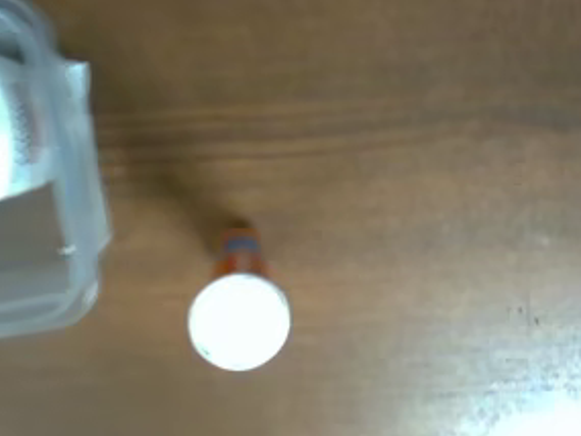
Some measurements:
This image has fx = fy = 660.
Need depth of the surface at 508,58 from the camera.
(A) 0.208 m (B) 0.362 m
(B)
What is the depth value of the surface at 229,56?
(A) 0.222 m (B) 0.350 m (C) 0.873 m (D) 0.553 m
(B)
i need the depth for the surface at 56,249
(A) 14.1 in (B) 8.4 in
(A)
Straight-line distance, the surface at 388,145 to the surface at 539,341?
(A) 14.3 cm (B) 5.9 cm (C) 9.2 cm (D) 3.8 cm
(A)
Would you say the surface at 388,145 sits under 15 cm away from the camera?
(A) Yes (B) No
(B)
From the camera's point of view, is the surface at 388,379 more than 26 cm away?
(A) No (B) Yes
(B)
